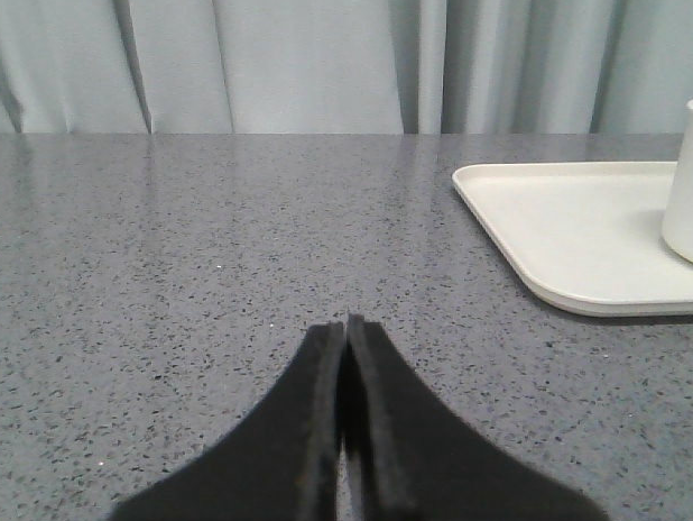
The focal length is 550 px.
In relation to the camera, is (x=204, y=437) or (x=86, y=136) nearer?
(x=204, y=437)

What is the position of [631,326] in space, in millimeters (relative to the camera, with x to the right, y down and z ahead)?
(139, 32, 274)

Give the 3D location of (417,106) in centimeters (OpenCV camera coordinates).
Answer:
(8.0, -17.3, 61.0)

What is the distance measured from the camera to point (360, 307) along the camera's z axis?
0.938ft

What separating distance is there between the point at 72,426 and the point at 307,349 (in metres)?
0.15

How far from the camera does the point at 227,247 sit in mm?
345

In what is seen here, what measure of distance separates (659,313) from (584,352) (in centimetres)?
5.3

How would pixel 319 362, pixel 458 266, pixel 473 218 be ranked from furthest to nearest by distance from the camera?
pixel 473 218
pixel 458 266
pixel 319 362

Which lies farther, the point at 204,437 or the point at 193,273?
the point at 193,273

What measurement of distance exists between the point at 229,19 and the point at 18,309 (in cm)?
37.9

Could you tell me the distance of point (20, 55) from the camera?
0.55 metres

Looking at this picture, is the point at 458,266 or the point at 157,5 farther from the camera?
the point at 157,5

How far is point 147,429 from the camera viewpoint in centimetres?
21.0

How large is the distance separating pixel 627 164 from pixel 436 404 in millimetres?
454

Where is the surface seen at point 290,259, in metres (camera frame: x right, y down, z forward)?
(-0.034, 0.000, 0.332)

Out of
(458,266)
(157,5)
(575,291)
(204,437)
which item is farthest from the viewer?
(157,5)

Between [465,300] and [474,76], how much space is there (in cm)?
39.1

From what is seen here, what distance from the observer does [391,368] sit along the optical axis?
97mm

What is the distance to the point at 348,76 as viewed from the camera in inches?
22.72

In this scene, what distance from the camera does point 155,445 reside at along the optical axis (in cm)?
20.3

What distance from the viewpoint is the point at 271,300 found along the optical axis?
0.29 m

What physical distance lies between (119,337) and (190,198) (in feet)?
0.60

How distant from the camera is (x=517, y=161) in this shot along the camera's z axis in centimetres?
51.8
